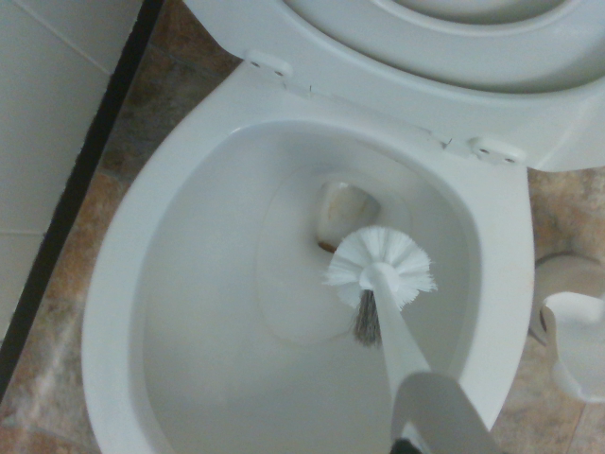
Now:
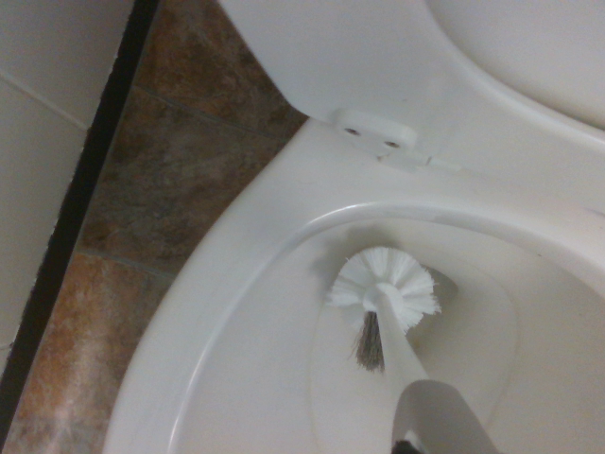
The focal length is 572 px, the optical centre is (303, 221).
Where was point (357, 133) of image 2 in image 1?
[258, 66]
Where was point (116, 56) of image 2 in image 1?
[137, 19]
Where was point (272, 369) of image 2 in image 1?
[225, 248]
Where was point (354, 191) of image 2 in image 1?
[270, 111]
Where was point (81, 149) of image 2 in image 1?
[105, 91]
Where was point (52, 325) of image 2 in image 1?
[77, 228]
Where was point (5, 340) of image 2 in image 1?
[39, 230]
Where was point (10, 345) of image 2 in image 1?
[43, 234]
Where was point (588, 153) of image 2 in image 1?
[377, 79]
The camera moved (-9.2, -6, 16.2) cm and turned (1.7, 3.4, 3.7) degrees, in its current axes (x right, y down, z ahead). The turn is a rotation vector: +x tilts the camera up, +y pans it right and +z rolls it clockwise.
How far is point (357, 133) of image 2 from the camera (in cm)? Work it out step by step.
In image 1: (258, 66)
Lens distortion: small
Corrected for the turn = (258, 66) rotated by (-1.7, -3.4, -3.7) degrees = (215, 87)
Parallax in x = 215 - 357 = -142 px
Pixels from centre = 215 - 303 = -88 px
Depth = (focal length * move right - pixels from centre * move ahead) / parallax = (572 * (-9.2) - (-88) * 16.2) / (-142) = (-5262.4 - (-1425.6)) / (-142) = -3836.8 / (-142) = 27.0 cm
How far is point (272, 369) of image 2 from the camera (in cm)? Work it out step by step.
In image 1: (225, 248)
Lens distortion: small
Corrected for the turn = (225, 248) rotated by (-1.7, -3.4, -3.7) degrees = (192, 272)
Parallax in y = 272 - 369 = -97 px
Pixels from centre = 272 - 221 = 51 px
Depth = (focal length * move down - pixels from centre * move ahead) / parallax = (572 * (-6) - 51 * 16.2) / (-97) = (-3432 - 826.2) / (-97) = -4258.2 / (-97) = 43.9 cm
